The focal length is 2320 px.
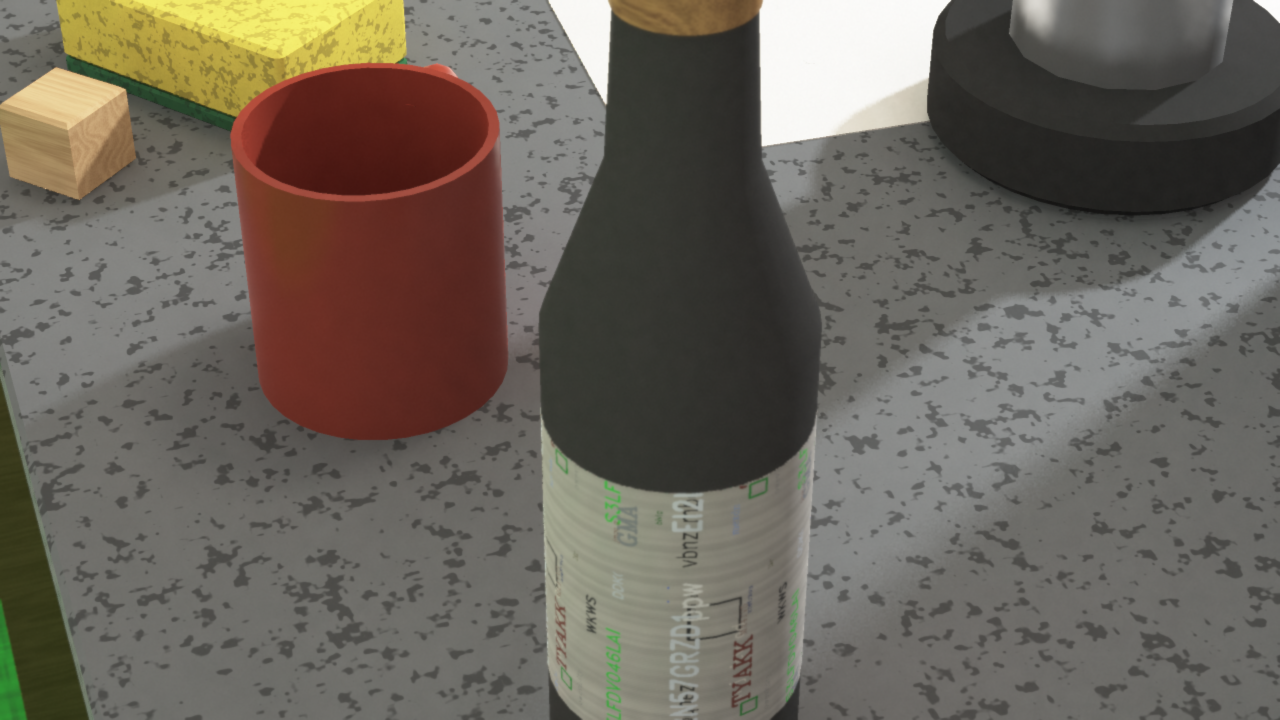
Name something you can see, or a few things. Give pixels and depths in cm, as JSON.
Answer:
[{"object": "block", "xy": [67, 133], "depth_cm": 76.4}]

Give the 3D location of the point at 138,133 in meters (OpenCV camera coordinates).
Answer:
(-0.176, -0.080, 0.817)

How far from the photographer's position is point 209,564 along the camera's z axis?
636 millimetres

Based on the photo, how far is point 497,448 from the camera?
676 millimetres

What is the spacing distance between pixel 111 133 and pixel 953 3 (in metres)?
0.296

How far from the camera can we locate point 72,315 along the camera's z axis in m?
0.729

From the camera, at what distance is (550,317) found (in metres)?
0.483

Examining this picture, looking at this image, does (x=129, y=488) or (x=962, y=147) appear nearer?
(x=129, y=488)

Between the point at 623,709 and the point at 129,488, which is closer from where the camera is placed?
the point at 623,709

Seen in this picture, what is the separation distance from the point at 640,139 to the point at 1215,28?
1.248 ft

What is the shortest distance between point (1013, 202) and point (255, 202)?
0.270m

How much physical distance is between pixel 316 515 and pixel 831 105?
27.6 cm

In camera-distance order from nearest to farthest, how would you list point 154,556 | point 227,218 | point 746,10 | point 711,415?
1. point 746,10
2. point 711,415
3. point 154,556
4. point 227,218

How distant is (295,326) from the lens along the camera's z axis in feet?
2.171

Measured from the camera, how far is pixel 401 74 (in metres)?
0.689

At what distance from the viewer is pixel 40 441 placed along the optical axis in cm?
67.8

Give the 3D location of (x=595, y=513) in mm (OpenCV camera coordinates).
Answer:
(-9, 33, 492)

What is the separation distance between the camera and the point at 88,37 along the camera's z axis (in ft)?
2.737
